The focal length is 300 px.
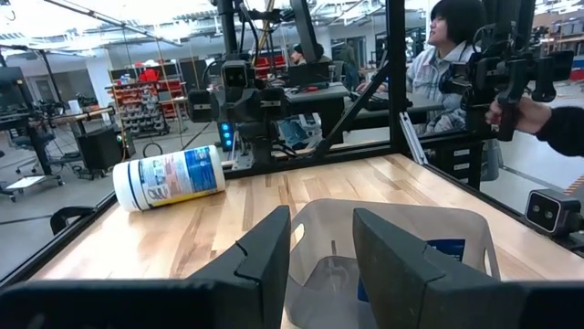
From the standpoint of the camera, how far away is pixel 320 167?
523 millimetres

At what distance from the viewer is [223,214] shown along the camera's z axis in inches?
16.73

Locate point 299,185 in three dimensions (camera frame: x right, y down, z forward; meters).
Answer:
(0.008, 0.029, 0.475)

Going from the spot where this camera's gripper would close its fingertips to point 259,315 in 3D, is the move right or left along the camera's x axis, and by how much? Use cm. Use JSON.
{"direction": "left", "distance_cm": 1.7}

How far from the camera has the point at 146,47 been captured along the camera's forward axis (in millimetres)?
3360

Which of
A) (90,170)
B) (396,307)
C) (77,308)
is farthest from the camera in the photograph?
(90,170)

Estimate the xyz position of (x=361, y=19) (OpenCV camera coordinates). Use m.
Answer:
(0.694, -1.522, 3.037)

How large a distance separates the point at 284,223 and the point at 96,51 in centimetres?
418.5

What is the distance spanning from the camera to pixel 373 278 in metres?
0.085

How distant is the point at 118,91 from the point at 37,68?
1.026 meters

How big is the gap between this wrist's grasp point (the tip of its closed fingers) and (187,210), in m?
0.384

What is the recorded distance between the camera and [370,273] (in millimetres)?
87

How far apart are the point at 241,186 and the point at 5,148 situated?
14.649ft

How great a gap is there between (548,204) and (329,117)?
0.483m

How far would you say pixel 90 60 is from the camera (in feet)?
11.057

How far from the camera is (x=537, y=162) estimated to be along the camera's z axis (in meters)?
1.903

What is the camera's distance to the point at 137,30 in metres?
3.284

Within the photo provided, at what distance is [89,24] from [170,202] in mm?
3808

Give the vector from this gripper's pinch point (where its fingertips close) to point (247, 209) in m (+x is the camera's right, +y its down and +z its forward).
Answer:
(-0.078, 0.043, 0.321)

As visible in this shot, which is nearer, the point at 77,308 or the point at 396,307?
the point at 77,308

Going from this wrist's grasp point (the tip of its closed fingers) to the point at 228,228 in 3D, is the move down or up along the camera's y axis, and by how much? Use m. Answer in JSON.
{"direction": "down", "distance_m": 0.062}

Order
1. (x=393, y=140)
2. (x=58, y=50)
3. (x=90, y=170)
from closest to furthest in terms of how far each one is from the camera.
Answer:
(x=393, y=140) < (x=90, y=170) < (x=58, y=50)

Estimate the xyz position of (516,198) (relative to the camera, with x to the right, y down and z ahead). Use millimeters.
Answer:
(285, 40, 375)

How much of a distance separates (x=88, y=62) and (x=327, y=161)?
393.3 cm

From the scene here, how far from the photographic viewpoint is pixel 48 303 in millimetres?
36

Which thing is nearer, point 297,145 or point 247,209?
point 247,209
